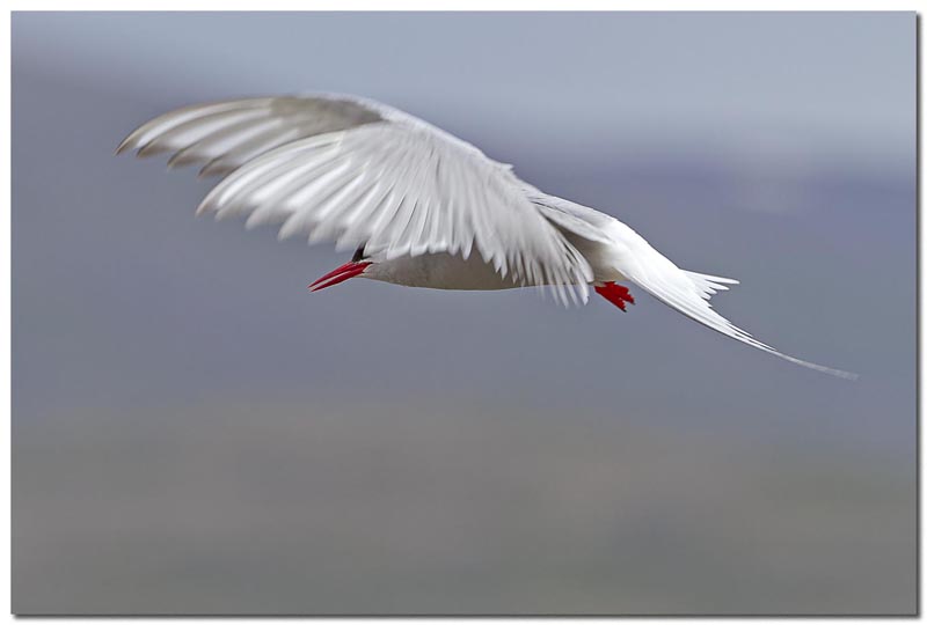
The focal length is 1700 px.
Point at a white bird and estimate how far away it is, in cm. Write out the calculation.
Position in the image: (417, 204)
Endpoints: (139, 129), (840, 372)
Size in pixels = sqrt((840 - 139)**2 + (372 - 129)**2) = 742 px
True size ~ 46.0 cm
Depth = focal length * true size / size in pixels = 1700 * 46.0 / 742 = 105.4 cm
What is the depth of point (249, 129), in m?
1.076
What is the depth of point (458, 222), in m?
1.029
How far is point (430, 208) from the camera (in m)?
1.024
